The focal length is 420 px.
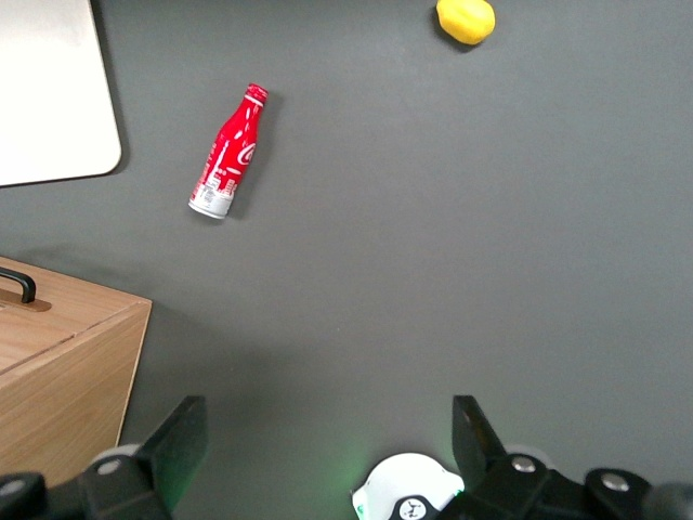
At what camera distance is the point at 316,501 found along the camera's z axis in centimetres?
69.9

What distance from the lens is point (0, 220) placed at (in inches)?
23.50

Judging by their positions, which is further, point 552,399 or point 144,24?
point 552,399

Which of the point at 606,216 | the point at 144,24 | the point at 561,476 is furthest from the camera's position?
the point at 606,216

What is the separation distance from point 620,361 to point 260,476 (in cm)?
62.3

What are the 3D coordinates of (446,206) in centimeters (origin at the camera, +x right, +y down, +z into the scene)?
(14.1, -8.1, 62.0)

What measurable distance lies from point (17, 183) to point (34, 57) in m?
0.173

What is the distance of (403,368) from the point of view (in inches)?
26.15

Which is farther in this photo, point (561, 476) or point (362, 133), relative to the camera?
point (362, 133)

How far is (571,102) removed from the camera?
601 millimetres

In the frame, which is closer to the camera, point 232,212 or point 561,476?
point 561,476

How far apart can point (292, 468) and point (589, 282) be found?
22.27 inches

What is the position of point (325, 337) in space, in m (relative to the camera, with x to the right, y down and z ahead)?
(-0.040, 0.120, 0.650)

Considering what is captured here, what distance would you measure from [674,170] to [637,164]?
0.198 feet

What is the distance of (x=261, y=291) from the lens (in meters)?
0.633

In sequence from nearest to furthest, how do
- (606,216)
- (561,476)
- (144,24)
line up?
(561,476) < (144,24) < (606,216)

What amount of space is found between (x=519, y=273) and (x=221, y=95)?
1.683 feet

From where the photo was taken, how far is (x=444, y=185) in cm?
61.4

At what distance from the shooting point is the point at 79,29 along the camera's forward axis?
555 millimetres

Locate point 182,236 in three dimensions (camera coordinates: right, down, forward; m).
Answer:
(-0.250, -0.035, 0.615)

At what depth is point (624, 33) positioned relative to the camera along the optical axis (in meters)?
0.585

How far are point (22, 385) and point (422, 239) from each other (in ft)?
1.641

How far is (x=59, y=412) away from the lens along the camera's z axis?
45.1 centimetres
